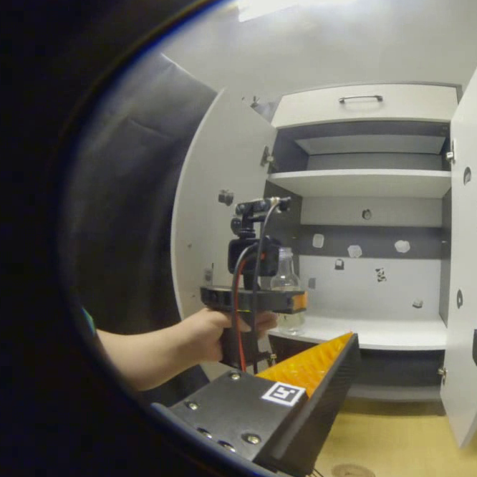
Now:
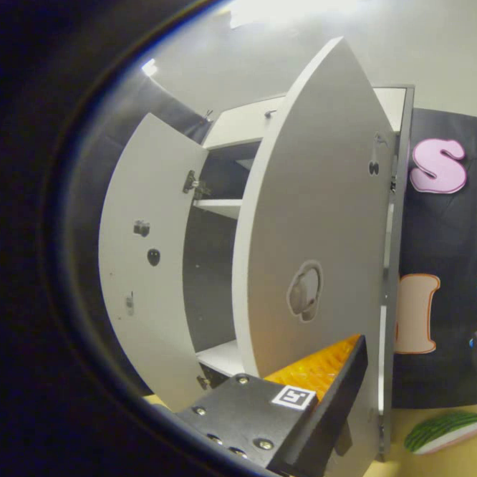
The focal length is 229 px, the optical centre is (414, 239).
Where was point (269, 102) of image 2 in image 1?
[336, 90]
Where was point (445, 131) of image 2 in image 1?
hidden
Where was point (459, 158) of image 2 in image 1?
out of view
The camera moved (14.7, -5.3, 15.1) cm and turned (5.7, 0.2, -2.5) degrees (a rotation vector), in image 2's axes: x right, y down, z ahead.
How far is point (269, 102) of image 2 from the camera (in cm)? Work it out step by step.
Same point in image 1: (336, 90)
Lens distortion: too large to triangulate
Estimated depth ≈ 36.2 cm
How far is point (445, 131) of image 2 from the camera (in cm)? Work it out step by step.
Same point in image 1: hidden, so can't triangulate
Estimated depth ≈ 75.1 cm
